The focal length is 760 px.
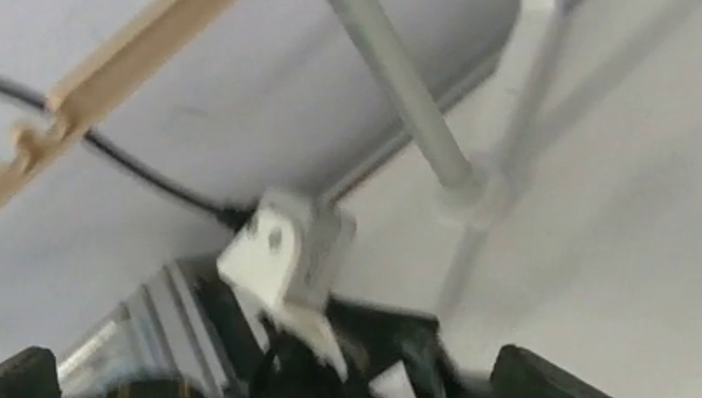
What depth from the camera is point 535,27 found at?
0.624 meters

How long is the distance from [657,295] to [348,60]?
324mm

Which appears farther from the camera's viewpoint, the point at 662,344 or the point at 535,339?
the point at 535,339

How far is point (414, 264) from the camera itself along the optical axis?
1.942 ft

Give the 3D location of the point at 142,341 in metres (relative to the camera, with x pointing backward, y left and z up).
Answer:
(-0.696, 0.200, -0.136)

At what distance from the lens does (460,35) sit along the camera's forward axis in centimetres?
70.9

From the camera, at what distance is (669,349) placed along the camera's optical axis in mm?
473

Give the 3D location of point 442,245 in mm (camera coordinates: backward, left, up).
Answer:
(-571, -67, -35)

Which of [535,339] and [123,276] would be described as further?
[123,276]

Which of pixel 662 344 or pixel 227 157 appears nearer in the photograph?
pixel 662 344

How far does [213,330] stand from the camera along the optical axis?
671 millimetres

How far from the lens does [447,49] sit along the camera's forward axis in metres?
0.712

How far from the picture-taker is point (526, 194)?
57.8 centimetres

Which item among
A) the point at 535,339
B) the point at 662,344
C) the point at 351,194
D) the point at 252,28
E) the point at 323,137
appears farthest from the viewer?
the point at 323,137

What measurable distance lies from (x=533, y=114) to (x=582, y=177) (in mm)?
74

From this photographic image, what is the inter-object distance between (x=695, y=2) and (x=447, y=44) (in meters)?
0.203

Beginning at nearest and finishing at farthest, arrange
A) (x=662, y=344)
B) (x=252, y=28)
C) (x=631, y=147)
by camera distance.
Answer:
(x=662, y=344)
(x=631, y=147)
(x=252, y=28)

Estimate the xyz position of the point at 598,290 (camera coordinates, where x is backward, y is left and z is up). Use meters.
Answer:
(-0.513, -0.163, -0.062)

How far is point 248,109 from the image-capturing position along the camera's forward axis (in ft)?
2.160

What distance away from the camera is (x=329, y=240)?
30.3cm

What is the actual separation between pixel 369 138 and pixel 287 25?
15.6 centimetres

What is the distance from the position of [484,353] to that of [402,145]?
0.221m

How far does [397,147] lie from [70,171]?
0.921ft
